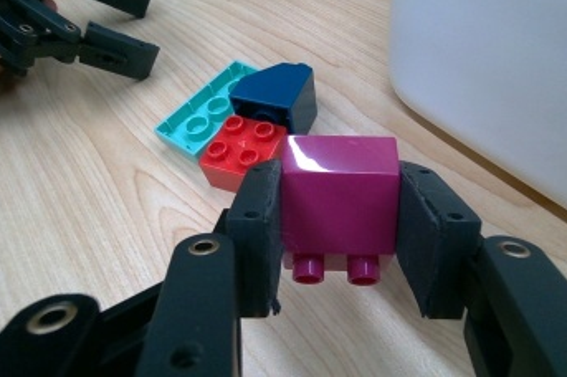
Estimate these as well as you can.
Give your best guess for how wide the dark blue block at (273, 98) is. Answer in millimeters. around 29 millimeters
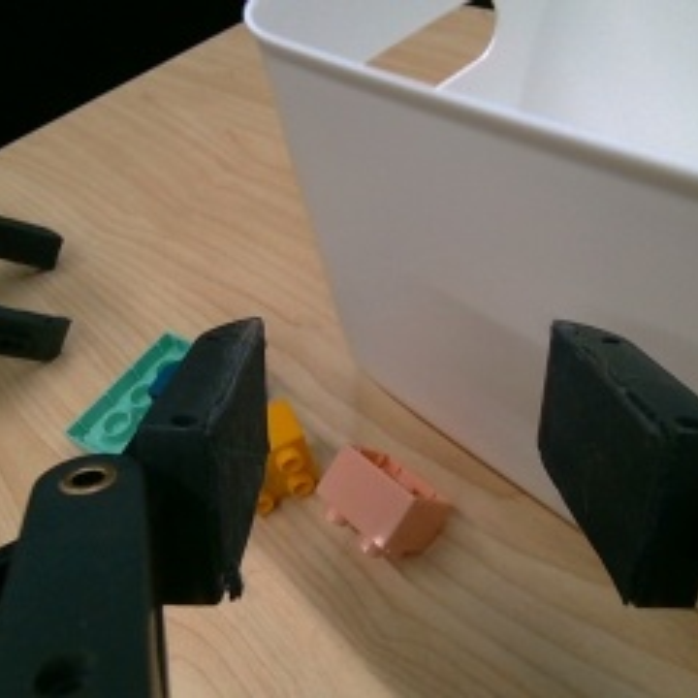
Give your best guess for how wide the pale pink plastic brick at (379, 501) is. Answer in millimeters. around 42 millimeters
